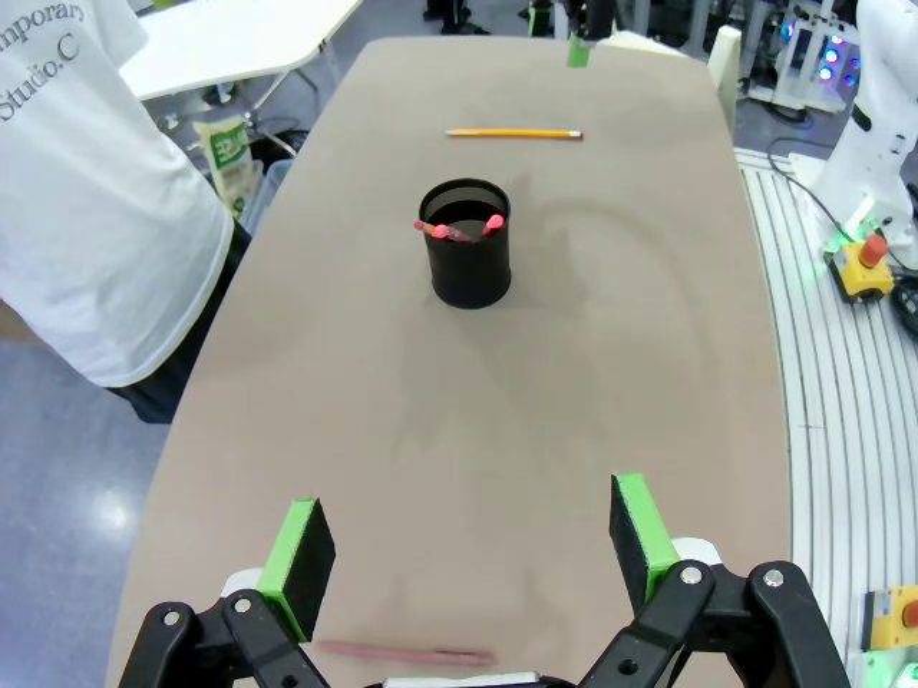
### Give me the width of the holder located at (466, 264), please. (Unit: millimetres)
73 millimetres

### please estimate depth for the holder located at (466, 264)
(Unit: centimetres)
45.8 centimetres

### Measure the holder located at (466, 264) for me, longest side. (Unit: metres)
0.126 metres

